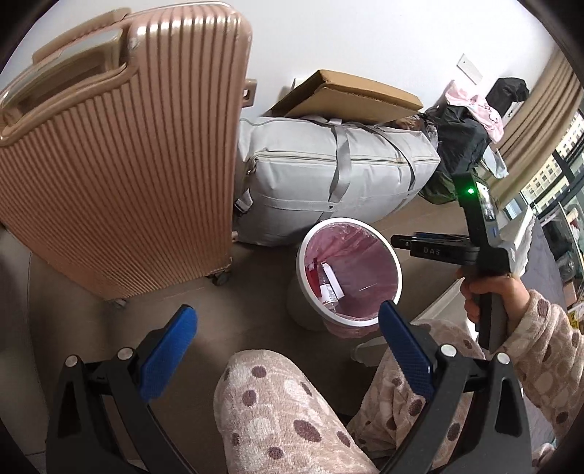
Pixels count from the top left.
From the viewpoint of this photo, the surface at (292,69) is 46.9 centimeters away.
Comparing the surface at (350,291) and the surface at (408,313), the more distant object is the surface at (408,313).
From the viewpoint of this photo, the surface at (255,269) is 71.3 centimeters away.
Measured from the camera, the surface at (250,73) is 43.2 centimeters away.
From the lens, the surface at (457,203) is about 126.1 centimeters away.
